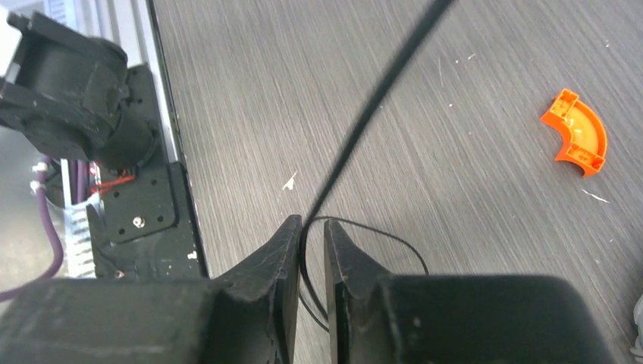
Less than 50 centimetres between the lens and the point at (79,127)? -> Yes.
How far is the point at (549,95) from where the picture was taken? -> 34.3 centimetres.
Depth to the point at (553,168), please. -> 32.0 centimetres.
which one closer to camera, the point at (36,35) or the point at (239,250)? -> The point at (36,35).
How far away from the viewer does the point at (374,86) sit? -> 36.6 centimetres.
